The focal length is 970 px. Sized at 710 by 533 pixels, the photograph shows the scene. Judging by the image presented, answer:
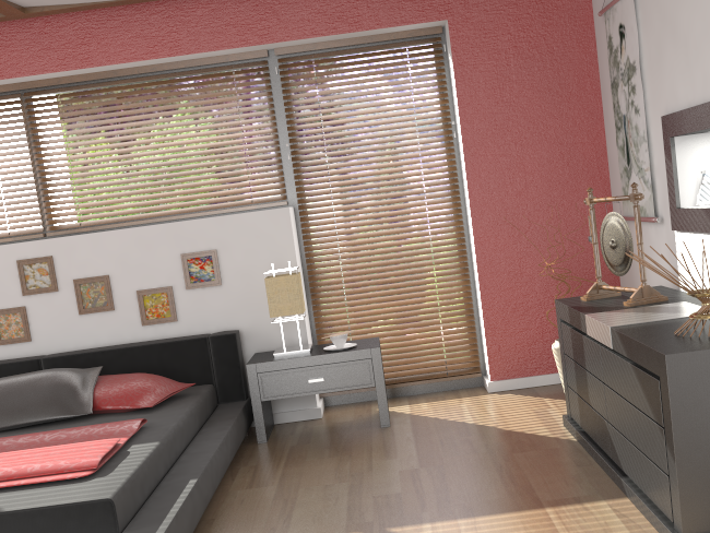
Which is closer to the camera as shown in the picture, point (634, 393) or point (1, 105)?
point (634, 393)

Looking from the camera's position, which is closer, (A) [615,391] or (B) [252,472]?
(A) [615,391]

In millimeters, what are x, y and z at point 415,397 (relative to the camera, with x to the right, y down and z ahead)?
(359, 773, 5691)

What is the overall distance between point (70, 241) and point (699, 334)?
360 centimetres

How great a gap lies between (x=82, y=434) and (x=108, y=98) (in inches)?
91.0

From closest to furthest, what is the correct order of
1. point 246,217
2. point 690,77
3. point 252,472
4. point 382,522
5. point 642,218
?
point 382,522, point 690,77, point 252,472, point 642,218, point 246,217

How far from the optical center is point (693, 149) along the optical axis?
4.25 metres

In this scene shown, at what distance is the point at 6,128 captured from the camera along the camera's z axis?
5670 mm

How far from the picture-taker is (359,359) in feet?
16.4

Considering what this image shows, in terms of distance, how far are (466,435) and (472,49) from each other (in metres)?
2.17

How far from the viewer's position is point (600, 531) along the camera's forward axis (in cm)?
311

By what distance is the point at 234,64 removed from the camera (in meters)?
5.64

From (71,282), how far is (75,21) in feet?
4.71

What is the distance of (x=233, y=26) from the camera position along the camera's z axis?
5.44m

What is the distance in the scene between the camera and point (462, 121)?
545 cm

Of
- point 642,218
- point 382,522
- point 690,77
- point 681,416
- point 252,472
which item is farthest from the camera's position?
point 642,218

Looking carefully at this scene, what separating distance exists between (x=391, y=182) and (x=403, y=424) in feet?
4.77

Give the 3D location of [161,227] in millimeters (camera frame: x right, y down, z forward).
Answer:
(-1072, -212, 5407)

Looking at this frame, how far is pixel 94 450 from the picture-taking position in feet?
12.2

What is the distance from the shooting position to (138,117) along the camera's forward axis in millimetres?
5654

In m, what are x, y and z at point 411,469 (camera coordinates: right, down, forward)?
(0.24, 0.88, 4.15)

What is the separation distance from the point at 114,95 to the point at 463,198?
2.09 meters

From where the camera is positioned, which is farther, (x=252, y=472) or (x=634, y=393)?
(x=252, y=472)
